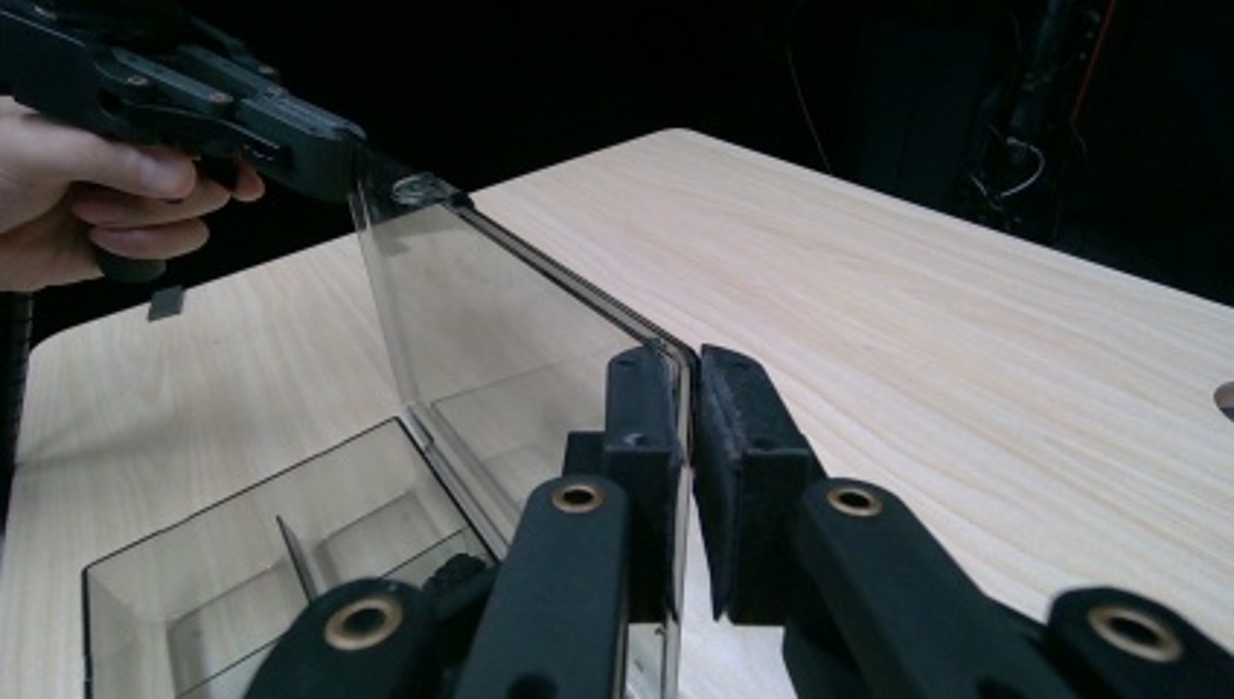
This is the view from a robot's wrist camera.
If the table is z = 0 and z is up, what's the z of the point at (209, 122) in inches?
6.9
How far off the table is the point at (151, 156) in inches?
6.4
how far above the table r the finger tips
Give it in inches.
6.1
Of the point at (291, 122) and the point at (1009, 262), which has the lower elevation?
point at (1009, 262)
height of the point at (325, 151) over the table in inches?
6.4
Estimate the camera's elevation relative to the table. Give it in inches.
9.0
